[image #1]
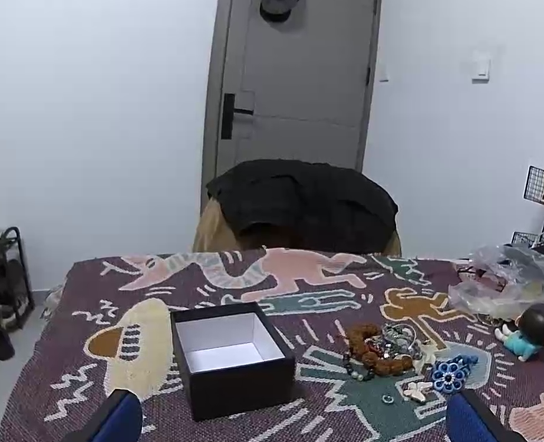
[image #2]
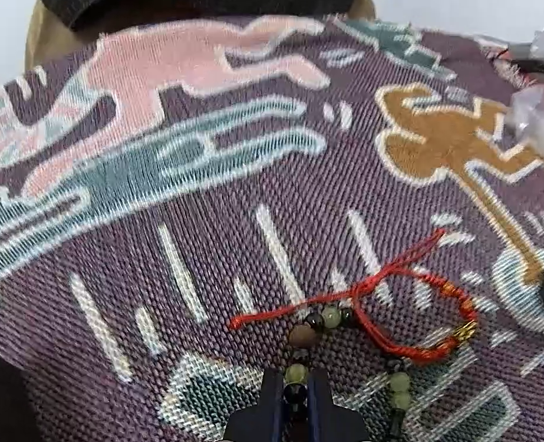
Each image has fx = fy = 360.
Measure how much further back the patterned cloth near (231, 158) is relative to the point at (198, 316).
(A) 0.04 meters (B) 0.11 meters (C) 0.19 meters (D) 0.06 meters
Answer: D
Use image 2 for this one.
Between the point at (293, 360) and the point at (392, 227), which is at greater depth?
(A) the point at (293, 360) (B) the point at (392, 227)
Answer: B
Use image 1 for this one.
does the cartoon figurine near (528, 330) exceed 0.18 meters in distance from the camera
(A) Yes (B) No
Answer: A
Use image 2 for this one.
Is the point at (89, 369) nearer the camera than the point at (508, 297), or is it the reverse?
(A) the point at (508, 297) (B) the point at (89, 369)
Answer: B
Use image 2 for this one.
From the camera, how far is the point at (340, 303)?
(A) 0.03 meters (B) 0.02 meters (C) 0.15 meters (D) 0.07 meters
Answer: C
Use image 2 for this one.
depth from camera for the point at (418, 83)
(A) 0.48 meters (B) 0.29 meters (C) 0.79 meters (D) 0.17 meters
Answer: B
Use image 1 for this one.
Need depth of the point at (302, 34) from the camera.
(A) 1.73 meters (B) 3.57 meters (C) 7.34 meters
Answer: A
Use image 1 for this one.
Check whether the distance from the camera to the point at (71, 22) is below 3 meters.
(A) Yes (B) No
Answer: A
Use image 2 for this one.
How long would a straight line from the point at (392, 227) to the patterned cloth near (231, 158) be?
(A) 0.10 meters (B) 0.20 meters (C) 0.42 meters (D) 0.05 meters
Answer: A
